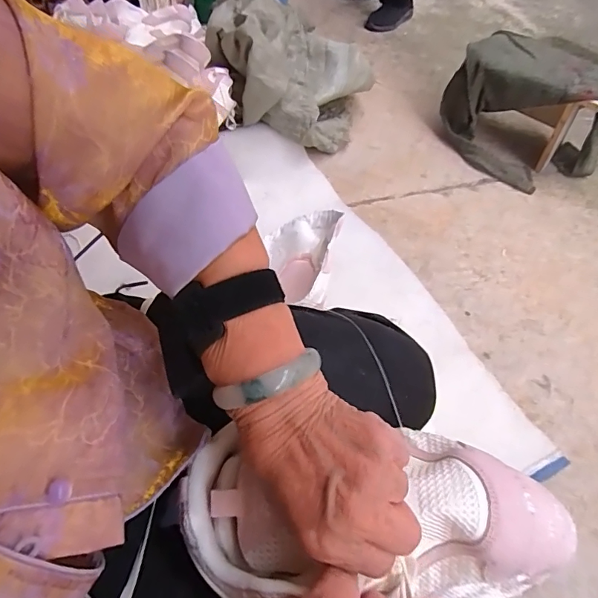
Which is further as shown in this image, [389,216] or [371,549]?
[389,216]

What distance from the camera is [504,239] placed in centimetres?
107.2

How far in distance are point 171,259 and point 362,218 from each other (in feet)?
2.96

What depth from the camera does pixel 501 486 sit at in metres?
0.28

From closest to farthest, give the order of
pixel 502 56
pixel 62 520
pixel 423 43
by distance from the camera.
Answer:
pixel 62 520
pixel 502 56
pixel 423 43

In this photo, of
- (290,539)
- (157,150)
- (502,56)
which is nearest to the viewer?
(157,150)

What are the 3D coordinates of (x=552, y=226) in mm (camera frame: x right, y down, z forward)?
(649, -191, 1135)

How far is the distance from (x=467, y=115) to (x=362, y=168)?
34.0 cm

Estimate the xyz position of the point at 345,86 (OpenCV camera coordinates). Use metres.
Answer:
(0.123, -0.580, 1.125)

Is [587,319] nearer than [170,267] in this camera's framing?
No

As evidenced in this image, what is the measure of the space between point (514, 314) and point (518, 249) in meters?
0.19

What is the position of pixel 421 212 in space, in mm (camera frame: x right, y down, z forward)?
(309, -223, 1094)

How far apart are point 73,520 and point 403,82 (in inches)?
61.16

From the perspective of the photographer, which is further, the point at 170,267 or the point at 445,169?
the point at 445,169

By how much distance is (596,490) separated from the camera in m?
0.79

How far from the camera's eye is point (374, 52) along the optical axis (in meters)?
1.54

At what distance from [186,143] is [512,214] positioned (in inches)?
43.16

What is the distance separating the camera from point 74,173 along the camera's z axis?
0.693 ft

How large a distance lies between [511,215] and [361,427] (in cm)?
105.9

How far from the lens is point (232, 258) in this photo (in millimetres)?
234

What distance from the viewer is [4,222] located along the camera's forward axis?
180 millimetres

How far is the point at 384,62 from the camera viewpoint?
148.4 cm

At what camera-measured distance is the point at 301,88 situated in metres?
1.06
